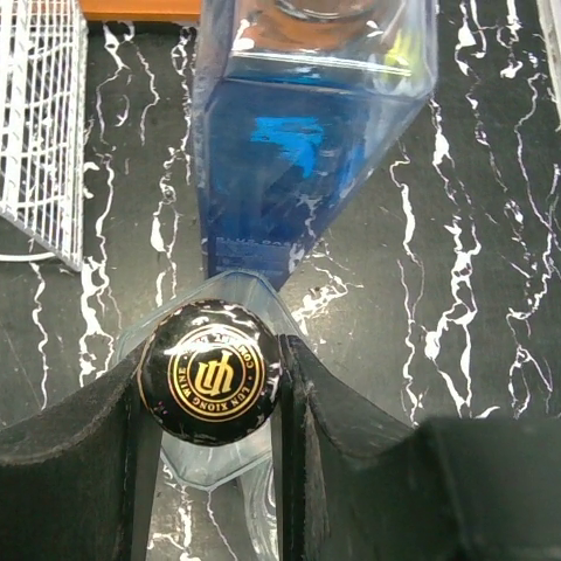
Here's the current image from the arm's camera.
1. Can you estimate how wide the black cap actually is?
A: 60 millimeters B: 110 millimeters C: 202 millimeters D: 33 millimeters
D
